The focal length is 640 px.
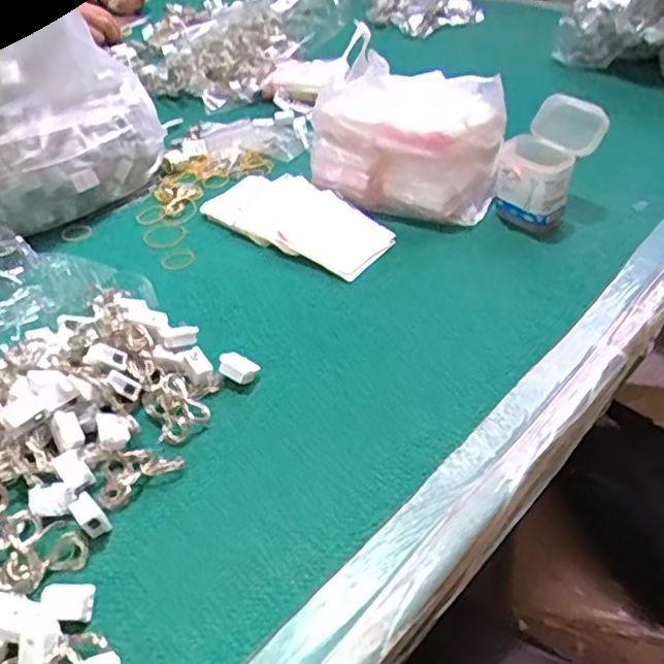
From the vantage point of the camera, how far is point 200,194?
72.1cm

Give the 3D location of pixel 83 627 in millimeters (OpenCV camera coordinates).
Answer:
(-141, 167, 363)

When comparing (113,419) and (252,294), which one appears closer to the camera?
(113,419)

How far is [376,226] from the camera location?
0.628 metres

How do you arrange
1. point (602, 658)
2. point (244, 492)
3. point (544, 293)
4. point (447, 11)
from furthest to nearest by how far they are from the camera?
point (447, 11), point (602, 658), point (544, 293), point (244, 492)

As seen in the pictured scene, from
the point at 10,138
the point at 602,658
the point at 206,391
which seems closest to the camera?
the point at 206,391

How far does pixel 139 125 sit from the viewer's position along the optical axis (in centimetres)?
71.9

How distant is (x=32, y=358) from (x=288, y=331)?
199mm

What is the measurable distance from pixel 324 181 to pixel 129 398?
1.060 ft

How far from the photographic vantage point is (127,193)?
73.0cm

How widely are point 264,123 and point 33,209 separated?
316mm

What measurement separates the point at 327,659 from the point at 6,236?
18.76 inches

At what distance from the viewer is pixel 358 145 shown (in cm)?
64.8

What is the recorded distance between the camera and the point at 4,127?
24.96 inches

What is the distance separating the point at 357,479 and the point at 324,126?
395 millimetres

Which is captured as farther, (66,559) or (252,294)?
(252,294)

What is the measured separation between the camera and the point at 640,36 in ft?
2.669

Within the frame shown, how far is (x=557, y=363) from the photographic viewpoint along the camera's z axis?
1.582ft

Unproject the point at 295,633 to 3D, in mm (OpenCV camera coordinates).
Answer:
(-20, 166, 353)

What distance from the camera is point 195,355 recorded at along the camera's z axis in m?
0.494

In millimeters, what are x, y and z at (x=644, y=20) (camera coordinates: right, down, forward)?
(391, -390, 802)

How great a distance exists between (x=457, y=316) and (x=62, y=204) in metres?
0.437

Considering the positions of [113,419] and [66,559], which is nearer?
[66,559]
